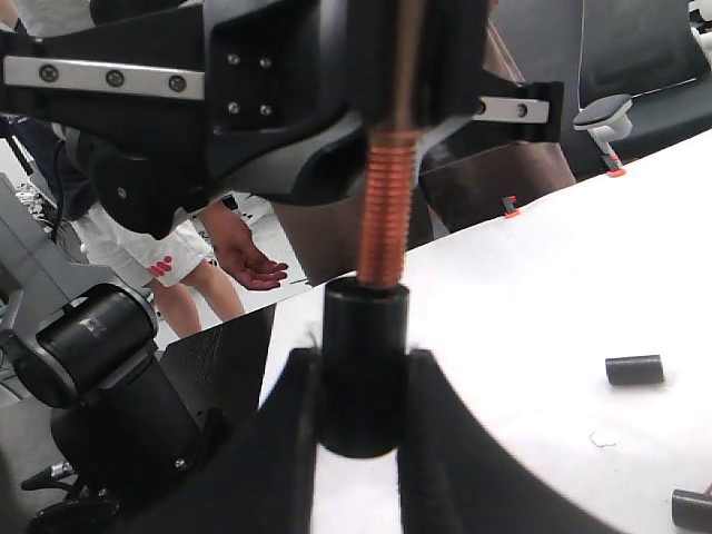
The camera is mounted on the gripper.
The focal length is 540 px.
**What's the distance to the stray sleeve @ 634,371 from the camera position? (in millimetres) Roughly is fine. Digits only.**
358

**How wide do my fingers need to spread to hold the stray sleeve @ 634,371? (in millimetres) Roughly is fine. Digits only.**
19

**distance from camera to the black sleeve @ 362,339? (in millimetres) Roughly is fine. Digits only.**
104

